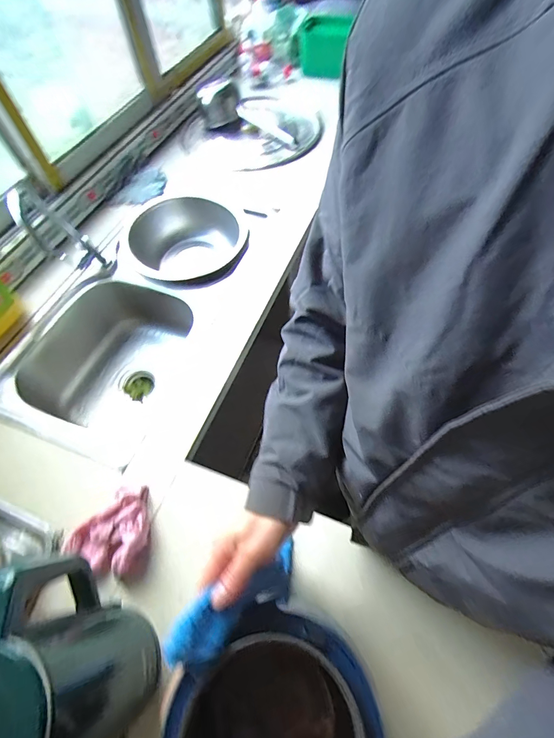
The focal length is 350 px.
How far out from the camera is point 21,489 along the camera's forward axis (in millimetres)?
599

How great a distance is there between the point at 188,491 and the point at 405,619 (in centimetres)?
36.4

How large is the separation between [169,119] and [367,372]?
1.452 m

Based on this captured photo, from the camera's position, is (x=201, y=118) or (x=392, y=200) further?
(x=201, y=118)

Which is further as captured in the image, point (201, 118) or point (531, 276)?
point (201, 118)

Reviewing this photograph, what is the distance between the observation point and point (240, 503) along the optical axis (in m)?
0.566

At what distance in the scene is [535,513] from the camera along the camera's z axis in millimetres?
201

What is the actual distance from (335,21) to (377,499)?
2.331 meters

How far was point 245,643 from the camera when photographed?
13.80 inches

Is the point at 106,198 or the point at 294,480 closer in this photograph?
the point at 294,480

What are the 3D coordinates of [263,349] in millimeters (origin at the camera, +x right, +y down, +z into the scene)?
(-35, -49, 900)

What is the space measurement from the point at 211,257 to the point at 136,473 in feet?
2.249

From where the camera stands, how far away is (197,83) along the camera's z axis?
54.06 inches

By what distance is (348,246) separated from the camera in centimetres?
22.8

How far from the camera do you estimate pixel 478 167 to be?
0.161 meters

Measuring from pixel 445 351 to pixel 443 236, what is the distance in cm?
6.0

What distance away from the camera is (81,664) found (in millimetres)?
365

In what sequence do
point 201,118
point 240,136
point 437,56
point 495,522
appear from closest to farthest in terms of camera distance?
point 437,56 → point 495,522 → point 240,136 → point 201,118

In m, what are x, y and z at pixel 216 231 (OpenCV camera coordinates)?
(-0.175, -0.399, 1.020)

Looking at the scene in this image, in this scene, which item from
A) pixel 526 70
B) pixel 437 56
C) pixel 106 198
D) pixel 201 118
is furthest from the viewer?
pixel 201 118

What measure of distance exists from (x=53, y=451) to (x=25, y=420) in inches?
4.34

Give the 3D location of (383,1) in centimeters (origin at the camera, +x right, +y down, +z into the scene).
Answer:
(5.4, -18.7, 18.0)

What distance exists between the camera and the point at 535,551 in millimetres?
205
